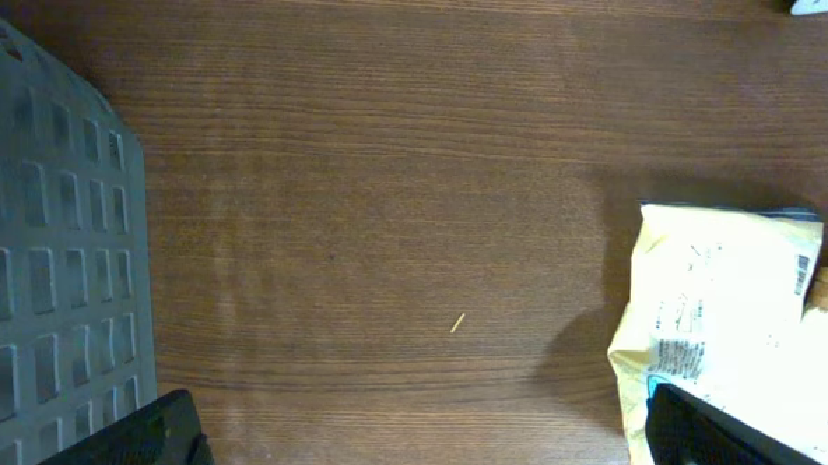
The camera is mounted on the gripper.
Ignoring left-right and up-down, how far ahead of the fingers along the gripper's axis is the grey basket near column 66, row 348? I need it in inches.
About 3.6 inches, forward only.
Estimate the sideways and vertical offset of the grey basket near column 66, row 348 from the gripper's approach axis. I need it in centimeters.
Go 16.1 centimeters to the left and 5.6 centimeters down.
